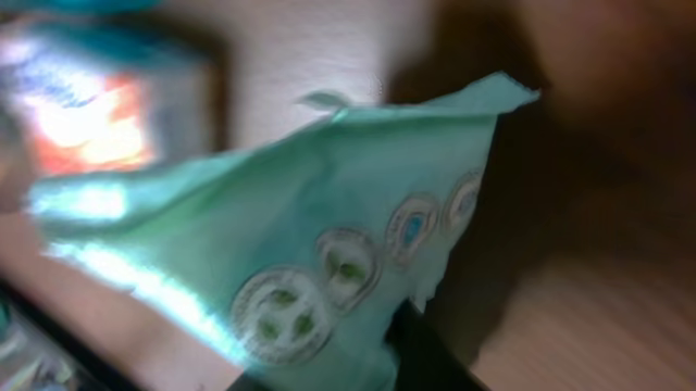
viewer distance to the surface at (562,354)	10 cm
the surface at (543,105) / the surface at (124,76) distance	10 cm
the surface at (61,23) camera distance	9 cm
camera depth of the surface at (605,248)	8 cm
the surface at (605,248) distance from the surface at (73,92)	14 cm
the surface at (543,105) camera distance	7 cm
